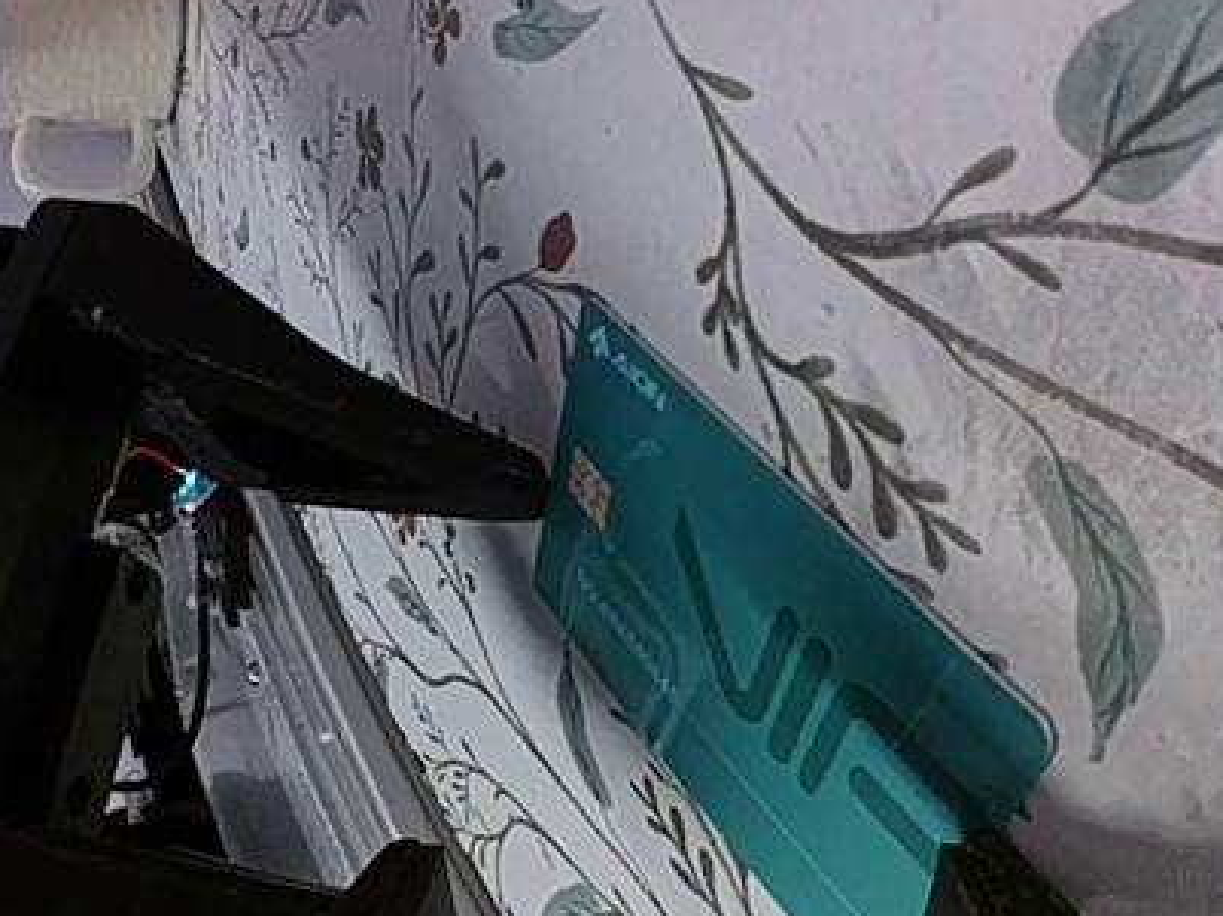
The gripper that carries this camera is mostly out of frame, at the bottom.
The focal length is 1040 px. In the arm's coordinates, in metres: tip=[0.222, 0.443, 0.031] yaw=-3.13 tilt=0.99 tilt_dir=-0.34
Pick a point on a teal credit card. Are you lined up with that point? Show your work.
Teal credit card: pixel (835, 728)
Going straight down, the gripper lands at: (864, 806)
Gap right in the picture ~ -0.006 m
Gap up in the picture ~ 0.008 m
Picture right, in the arm's axes = (cos(yaw), sin(yaw)) = (cos(-3.13), sin(-3.13)) = (-1.000, -0.012)
Picture up, in the arm's axes = (-sin(yaw), cos(yaw)) = (0.012, -1.000)
Move = gap right * picture right + gap up * picture up = -0.006 * (-1.000, -0.012) + 0.008 * (0.012, -1.000) = (0.006, -0.008) m
Goal = tip + move = (0.222, 0.443) + (0.006, -0.008) = (0.228, 0.435) m
Distance to move = sqrt(0.006**2 + (-0.008)**2) = 0.010 m
Lined up (within 0.02 m)? 0.010 < 0.02, so yes
